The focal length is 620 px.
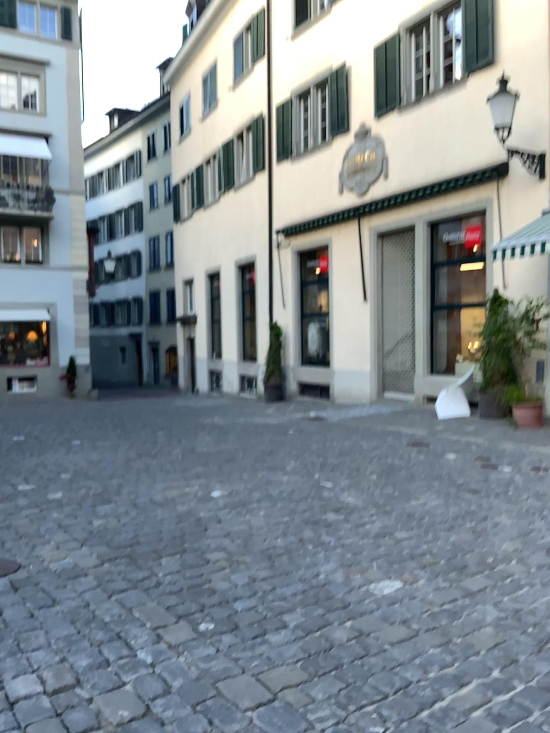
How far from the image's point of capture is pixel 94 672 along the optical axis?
2.36 meters

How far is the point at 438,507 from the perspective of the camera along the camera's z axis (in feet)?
15.1

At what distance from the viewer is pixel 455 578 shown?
330 centimetres

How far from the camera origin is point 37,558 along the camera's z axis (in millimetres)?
3574

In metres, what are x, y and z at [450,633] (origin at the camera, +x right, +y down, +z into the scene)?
(0.77, 1.20, 2.71)

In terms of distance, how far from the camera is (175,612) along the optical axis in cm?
288

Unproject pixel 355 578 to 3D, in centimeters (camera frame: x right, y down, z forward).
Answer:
(43, 117, 329)

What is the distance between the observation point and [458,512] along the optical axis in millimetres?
4461

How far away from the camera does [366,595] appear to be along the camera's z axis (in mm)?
3078

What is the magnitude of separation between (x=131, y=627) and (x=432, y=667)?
1.29 meters

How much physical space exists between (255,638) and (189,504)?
2.16 m

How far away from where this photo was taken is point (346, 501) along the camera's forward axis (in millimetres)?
4777

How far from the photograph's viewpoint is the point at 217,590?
10.3 feet

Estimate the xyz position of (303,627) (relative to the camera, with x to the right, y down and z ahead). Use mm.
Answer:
(133, 1195, 2744)
